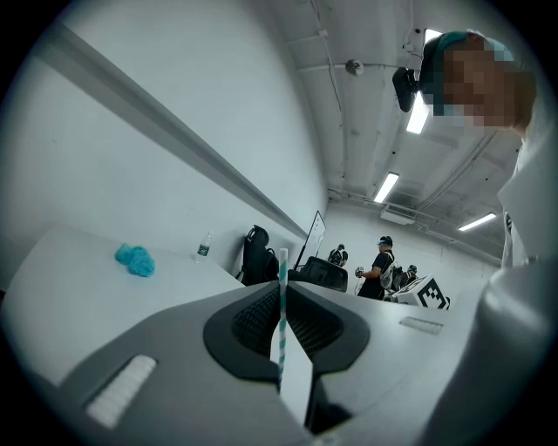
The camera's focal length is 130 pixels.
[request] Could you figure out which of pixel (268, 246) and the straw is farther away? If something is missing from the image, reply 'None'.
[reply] pixel (268, 246)
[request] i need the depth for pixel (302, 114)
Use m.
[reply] 1.55
